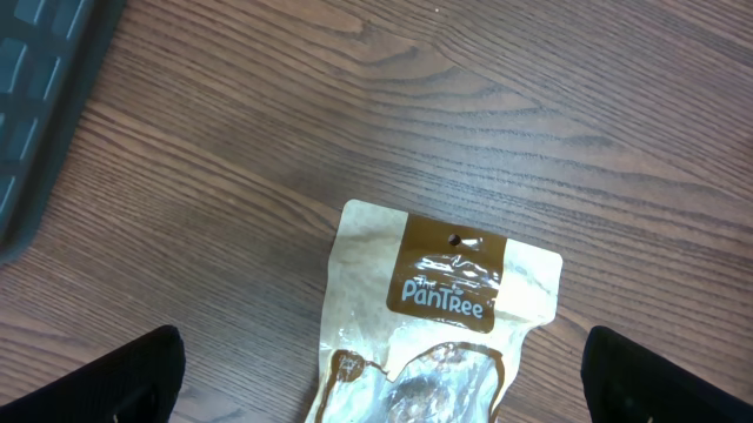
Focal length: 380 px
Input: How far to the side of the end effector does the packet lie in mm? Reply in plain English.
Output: Around 41 mm to the right.
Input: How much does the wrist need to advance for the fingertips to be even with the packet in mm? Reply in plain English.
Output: 125 mm from the fingertips.
